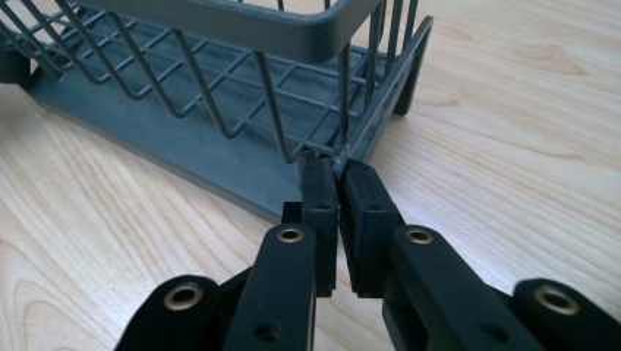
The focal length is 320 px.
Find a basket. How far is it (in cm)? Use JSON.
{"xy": [300, 79], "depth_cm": 16.6}
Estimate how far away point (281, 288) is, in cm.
5.4
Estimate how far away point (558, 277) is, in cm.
12.9
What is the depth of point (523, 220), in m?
0.143
